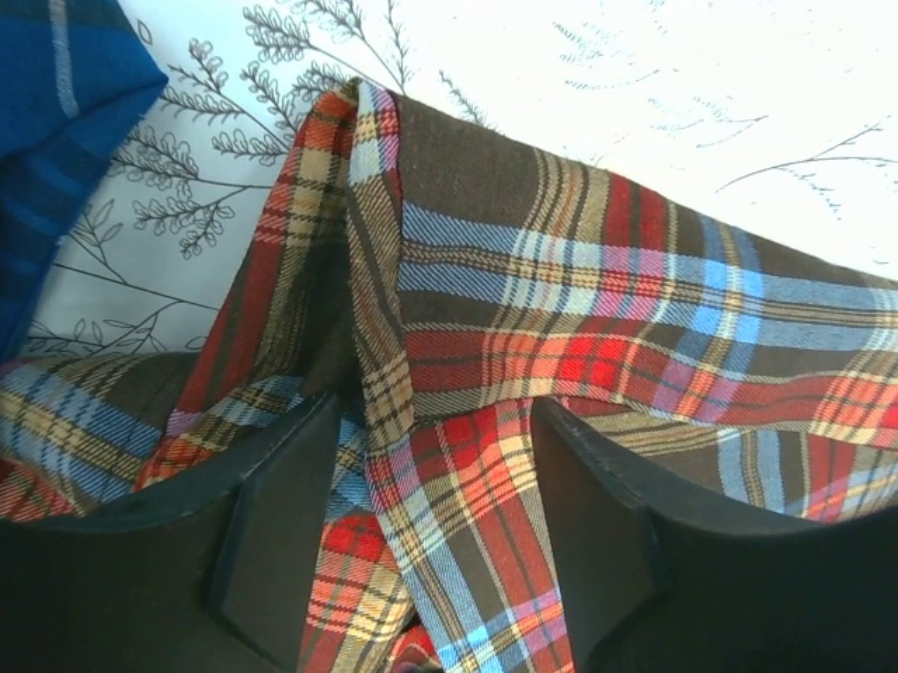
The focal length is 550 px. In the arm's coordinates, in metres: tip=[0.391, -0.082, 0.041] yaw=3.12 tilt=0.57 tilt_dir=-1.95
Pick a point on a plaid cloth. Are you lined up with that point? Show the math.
Plaid cloth: pixel (444, 269)
Spot straight below the gripper: (432, 408)
Error right in the picture ~ 0.001 m
Error up in the picture ~ 0.040 m
Picture right, in the arm's axes = (cos(yaw), sin(yaw)) = (cos(3.12), sin(3.12)) = (-1.000, 0.022)
Picture up, in the arm's axes = (-sin(yaw), cos(yaw)) = (-0.022, -1.000)
Move = error right * picture right + error up * picture up = 0.001 * (-1.000, 0.022) + 0.040 * (-0.022, -1.000) = (-0.002, -0.040) m
New position = tip + move = (0.391, -0.082) + (-0.002, -0.040) = (0.389, -0.122) m
Distance to move = sqrt((-0.002)**2 + (-0.040)**2) = 0.040 m
Lined up (within 0.02 m)? 0.040 >= 0.02, so no
